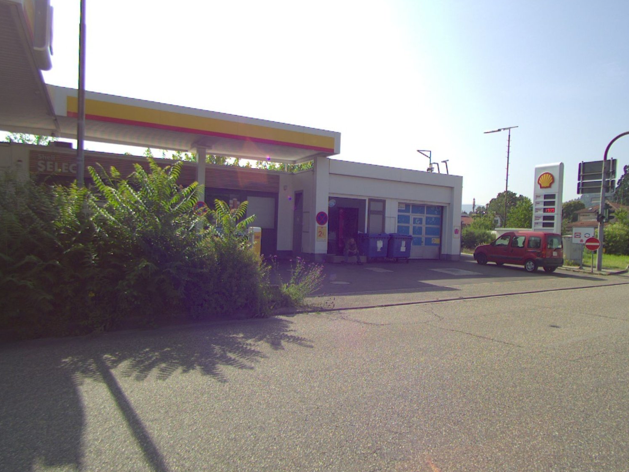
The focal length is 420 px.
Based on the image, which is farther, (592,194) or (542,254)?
(592,194)

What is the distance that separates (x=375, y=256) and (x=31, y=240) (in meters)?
15.7

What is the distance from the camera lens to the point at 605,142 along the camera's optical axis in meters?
20.0

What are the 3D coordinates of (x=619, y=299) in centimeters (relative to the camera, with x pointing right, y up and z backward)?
(790, -157, -1081)

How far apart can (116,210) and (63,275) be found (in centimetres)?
127

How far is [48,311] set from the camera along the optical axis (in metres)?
6.25

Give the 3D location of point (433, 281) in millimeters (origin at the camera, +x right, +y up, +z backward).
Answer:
(3798, -1410, -13356)

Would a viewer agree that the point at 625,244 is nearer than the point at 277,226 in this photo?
No

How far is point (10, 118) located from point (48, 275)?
12246 mm

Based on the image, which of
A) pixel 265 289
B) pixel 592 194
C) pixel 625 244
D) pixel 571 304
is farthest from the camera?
pixel 625 244

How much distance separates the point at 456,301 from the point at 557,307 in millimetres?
2170

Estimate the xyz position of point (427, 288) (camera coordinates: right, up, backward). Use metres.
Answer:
(3.15, -1.41, -11.63)

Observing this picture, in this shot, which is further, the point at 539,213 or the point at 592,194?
the point at 539,213

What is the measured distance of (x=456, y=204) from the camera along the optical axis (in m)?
22.2

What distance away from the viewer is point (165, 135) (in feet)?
53.7

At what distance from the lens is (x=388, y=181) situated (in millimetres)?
20274

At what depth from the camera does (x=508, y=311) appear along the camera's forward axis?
8.60 meters

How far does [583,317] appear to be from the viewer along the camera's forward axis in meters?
8.16

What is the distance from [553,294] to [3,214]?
12259 mm

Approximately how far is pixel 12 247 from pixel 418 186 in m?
18.1

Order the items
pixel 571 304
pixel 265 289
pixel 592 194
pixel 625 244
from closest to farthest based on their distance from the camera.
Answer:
pixel 265 289 → pixel 571 304 → pixel 592 194 → pixel 625 244

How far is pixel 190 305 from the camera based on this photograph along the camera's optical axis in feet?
23.6

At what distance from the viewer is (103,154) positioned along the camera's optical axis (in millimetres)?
16232
